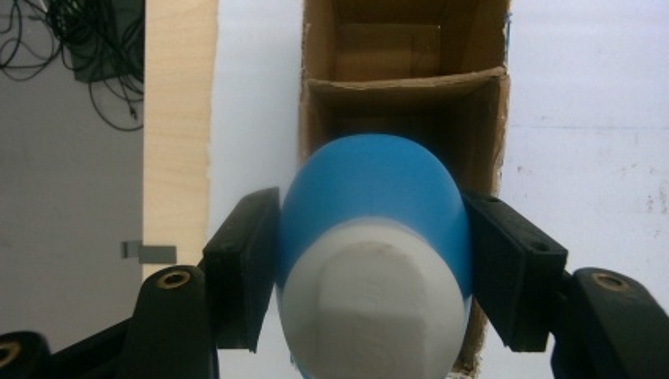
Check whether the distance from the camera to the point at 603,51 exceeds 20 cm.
yes
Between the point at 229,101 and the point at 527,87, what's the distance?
29.8 cm
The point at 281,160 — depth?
35.0 cm
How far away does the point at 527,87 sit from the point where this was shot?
33.1 cm
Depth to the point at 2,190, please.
119.2 cm
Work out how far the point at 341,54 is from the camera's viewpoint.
31.2 cm
